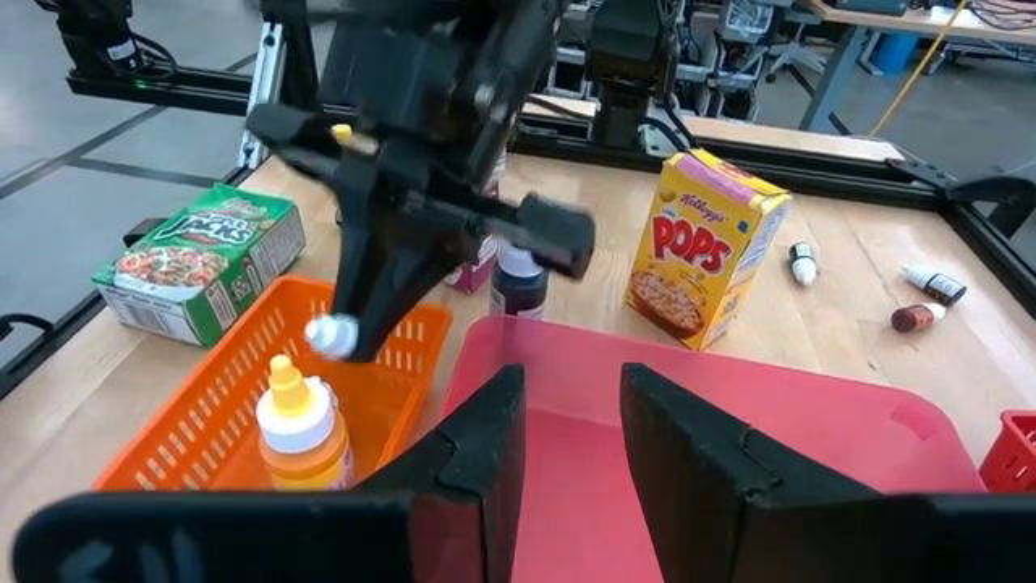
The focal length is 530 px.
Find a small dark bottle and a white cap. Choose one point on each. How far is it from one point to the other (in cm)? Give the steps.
Small dark bottle: pixel (520, 276), depth ≈ 29.8 cm
White cap: pixel (332, 331), depth ≈ 22.7 cm
Difference across the image ≈ 8.5 cm
Depth difference = 29.8 − 22.7 = 7.1 cm
Straight-line distance = √(difference across the image² + depth difference²) = √(8.5² + 7.1²) = 11.1 cm
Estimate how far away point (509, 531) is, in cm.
7.9
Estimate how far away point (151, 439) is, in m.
0.236
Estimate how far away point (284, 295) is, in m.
0.319
